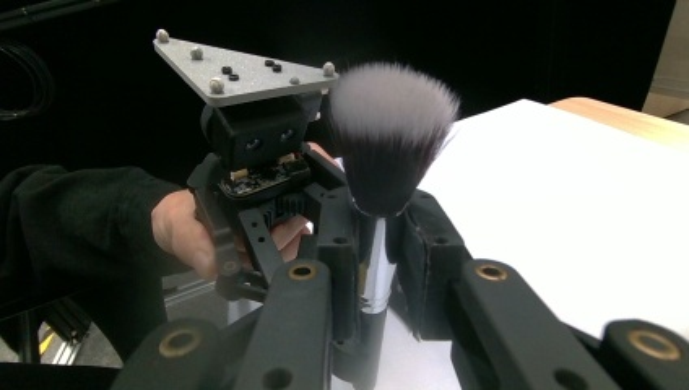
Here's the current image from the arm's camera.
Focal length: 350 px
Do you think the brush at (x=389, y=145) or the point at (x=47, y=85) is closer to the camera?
brush at (x=389, y=145)
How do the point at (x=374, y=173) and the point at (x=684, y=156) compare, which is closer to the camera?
point at (x=374, y=173)
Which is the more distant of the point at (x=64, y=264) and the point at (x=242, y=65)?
point at (x=64, y=264)
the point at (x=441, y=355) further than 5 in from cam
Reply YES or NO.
YES.
